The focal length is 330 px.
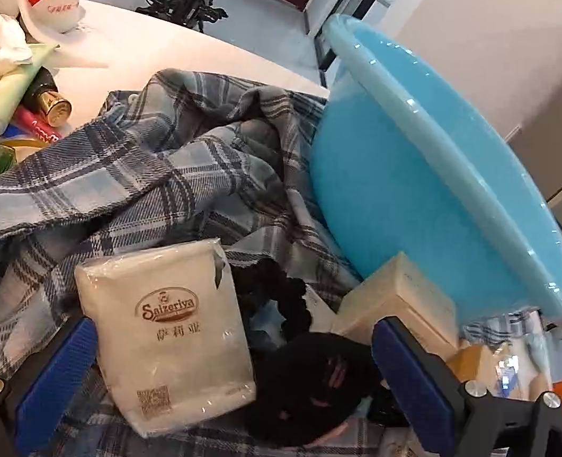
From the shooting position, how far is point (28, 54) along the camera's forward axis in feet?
0.481

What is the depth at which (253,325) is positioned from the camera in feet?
0.470

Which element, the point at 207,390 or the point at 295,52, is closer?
the point at 207,390

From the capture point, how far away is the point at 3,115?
13.3 centimetres

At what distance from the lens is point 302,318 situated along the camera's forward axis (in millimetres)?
146

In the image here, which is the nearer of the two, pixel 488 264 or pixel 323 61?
pixel 488 264

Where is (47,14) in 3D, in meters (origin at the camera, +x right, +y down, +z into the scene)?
(-0.206, -0.201, 0.192)

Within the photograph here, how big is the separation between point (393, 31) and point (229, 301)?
152.1 centimetres

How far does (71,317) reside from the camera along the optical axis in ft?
0.285

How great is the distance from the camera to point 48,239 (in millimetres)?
108

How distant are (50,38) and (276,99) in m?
0.203

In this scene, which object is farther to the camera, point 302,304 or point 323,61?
point 323,61

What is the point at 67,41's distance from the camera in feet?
0.702

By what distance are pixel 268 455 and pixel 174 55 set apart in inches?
13.40

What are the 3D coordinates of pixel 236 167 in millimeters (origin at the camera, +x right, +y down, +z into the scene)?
(-25, -34, 180)

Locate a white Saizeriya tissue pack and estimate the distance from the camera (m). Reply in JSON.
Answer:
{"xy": [171, 336], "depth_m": 0.109}

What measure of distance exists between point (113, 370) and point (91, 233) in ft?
0.185

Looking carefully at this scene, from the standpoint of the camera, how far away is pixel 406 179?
155 mm
